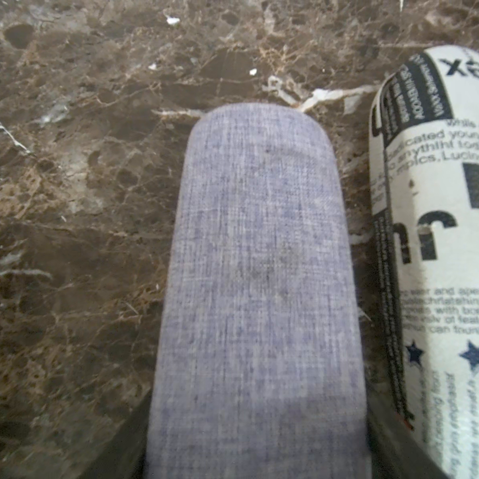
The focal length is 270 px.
**please estimate depth for the cloth located at [259, 404]
No need to be exact.**
The cloth located at [259, 404] lies at roughly 7 cm from the camera.

